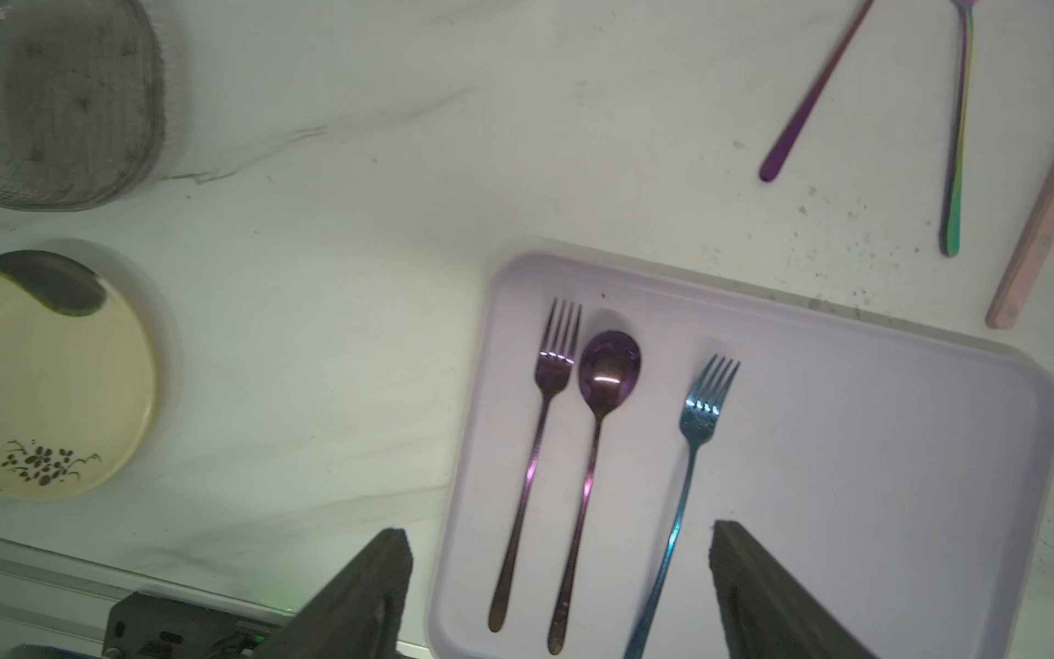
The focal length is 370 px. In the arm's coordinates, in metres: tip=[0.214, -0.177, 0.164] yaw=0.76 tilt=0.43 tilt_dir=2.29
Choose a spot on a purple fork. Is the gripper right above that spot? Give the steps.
Purple fork: at (554, 367)
Where the gripper would land: (532, 399)
Offset right in the image ≈ 0.014 m
Offset up in the image ≈ 0.021 m
Image right, in the arm's axes = (cos(yaw), sin(yaw)) = (cos(0.76), sin(0.76)) = (0.725, 0.689)
Image up, in the arm's axes = (-sin(yaw), cos(yaw)) = (-0.689, 0.725)
Move = offset right × image right + offset up × image up = 0.014 × (0.725, 0.689) + 0.021 × (-0.689, 0.725) = (-0.004, 0.025) m
Target = tip + move = (0.214, -0.177) + (-0.004, 0.025) = (0.210, -0.152) m
Distance to move = √((-0.004)² + 0.025²) = 0.025 m
Lined up (within 0.02 m)? 0.025 ≥ 0.02, so no
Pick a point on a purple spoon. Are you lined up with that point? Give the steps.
Purple spoon: at (781, 149)
Where the gripper would land: (532, 399)
Offset right in the image ≈ 0.162 m
Offset up in the image ≈ 0.153 m
Image right, in the arm's axes = (cos(yaw), sin(yaw)) = (cos(0.76), sin(0.76)) = (0.725, 0.689)
Image up, in the arm's axes = (-sin(yaw), cos(yaw)) = (-0.689, 0.725)
Move = offset right × image right + offset up × image up = 0.162 × (0.725, 0.689) + 0.153 × (-0.689, 0.725) = (0.012, 0.223) m
Target = tip + move = (0.214, -0.177) + (0.012, 0.223) = (0.226, 0.046) m
Distance to move = √(0.012² + 0.223²) = 0.223 m
Lined up (within 0.02 m)? 0.223 ≥ 0.02, so no
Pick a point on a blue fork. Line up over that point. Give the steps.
Blue fork: at (704, 401)
Where the gripper would land: (532, 399)
Offset right in the image ≈ 0.114 m
Offset up in the image ≈ -0.001 m
Image right, in the arm's axes = (cos(yaw), sin(yaw)) = (cos(0.76), sin(0.76)) = (0.725, 0.689)
Image up, in the arm's axes = (-sin(yaw), cos(yaw)) = (-0.689, 0.725)
Move = offset right × image right + offset up × image up = 0.114 × (0.725, 0.689) + (-0.001) × (-0.689, 0.725) = (0.083, 0.078) m
Target = tip + move = (0.214, -0.177) + (0.083, 0.078) = (0.297, -0.099) m
Distance to move = √(0.083² + 0.078²) = 0.114 m
Lined up to begin with (within 0.02 m)? 0.114 ≥ 0.02, so no
